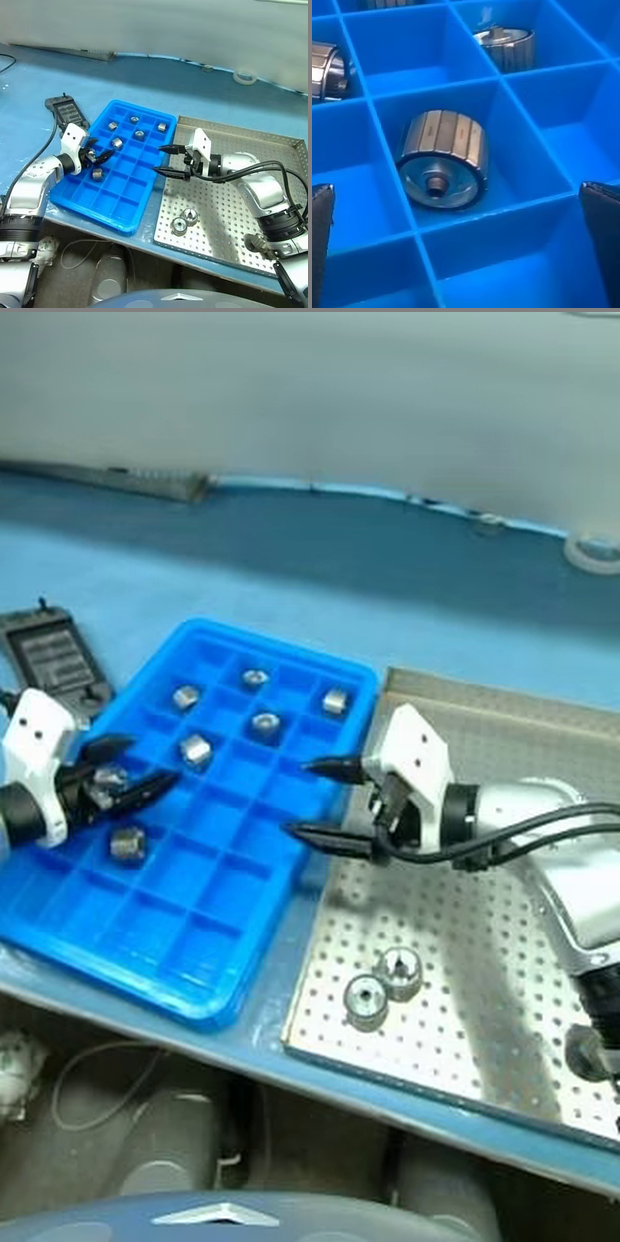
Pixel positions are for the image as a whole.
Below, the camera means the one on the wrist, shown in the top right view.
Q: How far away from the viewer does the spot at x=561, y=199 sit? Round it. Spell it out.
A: thirteen centimetres
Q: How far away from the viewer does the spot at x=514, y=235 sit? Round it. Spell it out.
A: fourteen centimetres
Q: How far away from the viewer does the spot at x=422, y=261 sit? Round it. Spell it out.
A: eleven centimetres
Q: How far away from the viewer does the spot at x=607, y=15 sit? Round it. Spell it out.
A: twenty-three centimetres
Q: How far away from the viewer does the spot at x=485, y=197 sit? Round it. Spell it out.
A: seventeen centimetres
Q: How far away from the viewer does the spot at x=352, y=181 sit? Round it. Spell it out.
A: sixteen centimetres
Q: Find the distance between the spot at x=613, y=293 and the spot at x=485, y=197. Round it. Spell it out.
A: eight centimetres
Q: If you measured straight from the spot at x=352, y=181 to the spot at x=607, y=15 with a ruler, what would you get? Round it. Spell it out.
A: sixteen centimetres
